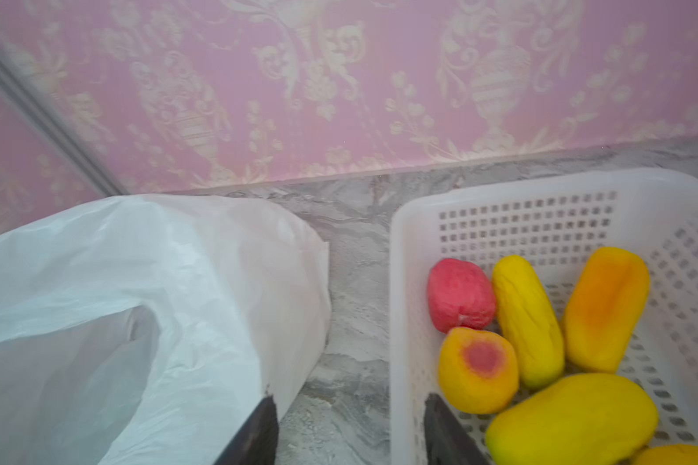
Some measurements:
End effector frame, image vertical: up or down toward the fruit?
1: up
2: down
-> 2
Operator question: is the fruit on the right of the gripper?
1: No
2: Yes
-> 2
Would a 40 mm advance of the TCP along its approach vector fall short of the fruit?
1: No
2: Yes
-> 2
